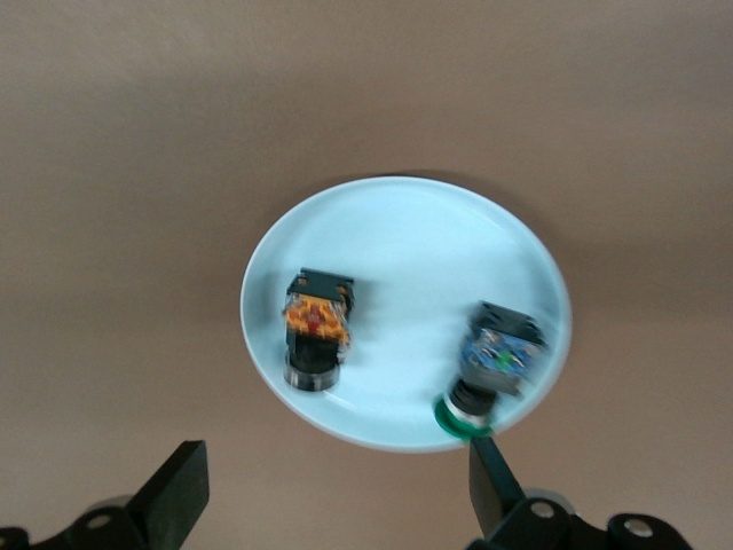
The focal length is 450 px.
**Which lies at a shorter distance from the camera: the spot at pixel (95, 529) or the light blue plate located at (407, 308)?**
the spot at pixel (95, 529)

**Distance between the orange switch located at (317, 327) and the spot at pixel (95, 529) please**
about 14.8 cm

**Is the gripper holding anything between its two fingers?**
No, the fingers are wide apart and nothing is gripped between them.

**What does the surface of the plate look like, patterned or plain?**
Plain and smooth, slightly shiny

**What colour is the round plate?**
The plate is pale blue.

